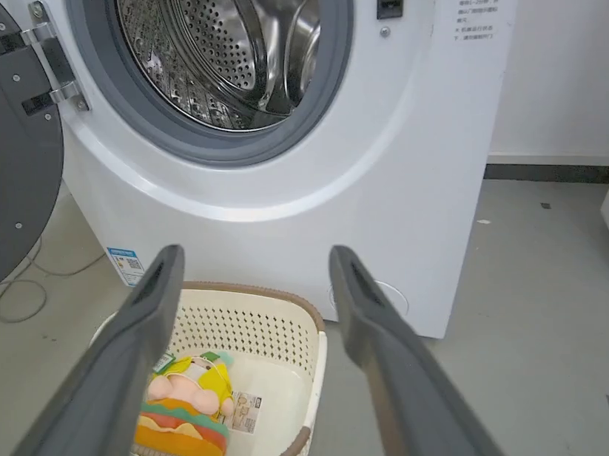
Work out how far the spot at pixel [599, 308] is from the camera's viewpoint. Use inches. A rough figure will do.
25 in
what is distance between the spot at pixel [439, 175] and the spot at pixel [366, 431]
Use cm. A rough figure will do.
35 cm
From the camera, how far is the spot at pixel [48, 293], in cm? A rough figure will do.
78 cm
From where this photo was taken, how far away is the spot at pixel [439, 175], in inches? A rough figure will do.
16 in
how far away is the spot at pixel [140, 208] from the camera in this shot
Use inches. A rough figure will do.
22 in
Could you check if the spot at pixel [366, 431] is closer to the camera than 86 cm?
yes
